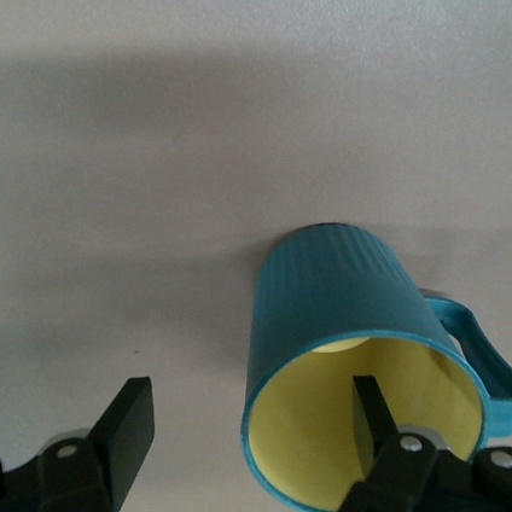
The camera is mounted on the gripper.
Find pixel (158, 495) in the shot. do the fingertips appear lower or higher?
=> Higher.
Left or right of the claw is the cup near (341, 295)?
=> Right.
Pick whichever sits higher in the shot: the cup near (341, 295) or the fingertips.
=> The cup near (341, 295).
